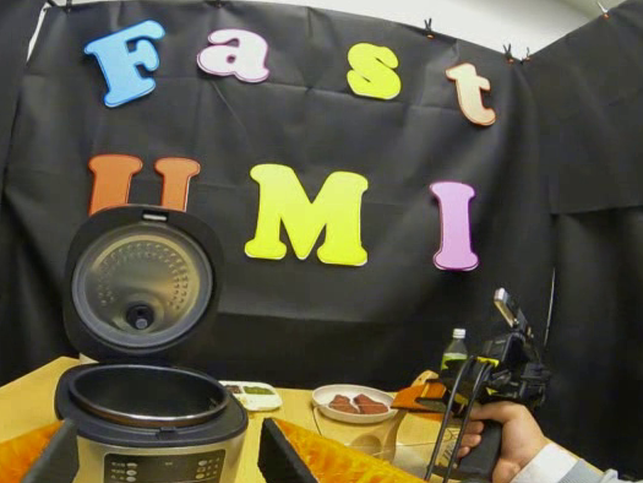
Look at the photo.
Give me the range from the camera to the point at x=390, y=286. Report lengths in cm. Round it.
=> 106 cm.
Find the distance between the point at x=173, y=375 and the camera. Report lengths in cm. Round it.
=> 47 cm.
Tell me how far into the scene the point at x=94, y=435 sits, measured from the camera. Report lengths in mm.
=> 278 mm.
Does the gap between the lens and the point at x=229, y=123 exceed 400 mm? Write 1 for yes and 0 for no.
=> 1
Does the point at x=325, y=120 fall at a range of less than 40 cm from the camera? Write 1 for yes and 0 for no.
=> 0
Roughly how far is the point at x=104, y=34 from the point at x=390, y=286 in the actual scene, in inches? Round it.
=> 48 in.
